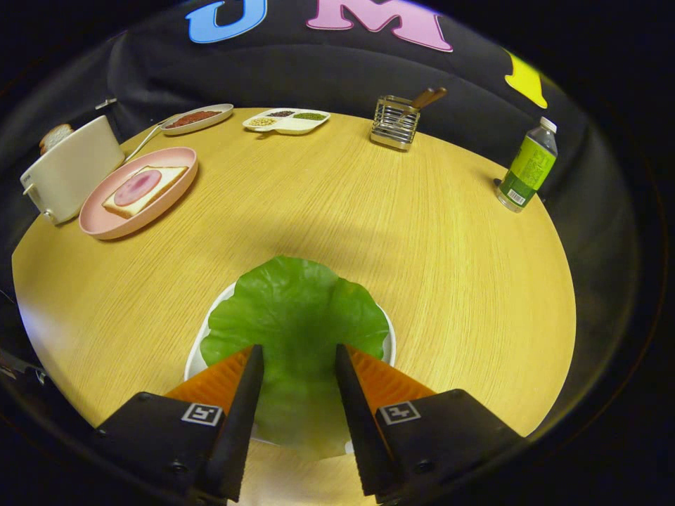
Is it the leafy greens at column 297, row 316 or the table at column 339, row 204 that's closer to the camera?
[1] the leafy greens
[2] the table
[1]
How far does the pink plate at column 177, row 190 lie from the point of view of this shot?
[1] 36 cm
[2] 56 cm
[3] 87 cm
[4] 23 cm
[4]
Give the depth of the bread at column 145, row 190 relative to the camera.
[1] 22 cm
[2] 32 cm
[1]
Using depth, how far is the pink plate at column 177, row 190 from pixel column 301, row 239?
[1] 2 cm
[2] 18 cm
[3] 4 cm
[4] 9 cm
[2]
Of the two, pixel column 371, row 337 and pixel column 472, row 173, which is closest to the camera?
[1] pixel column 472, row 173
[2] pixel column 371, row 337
[2]
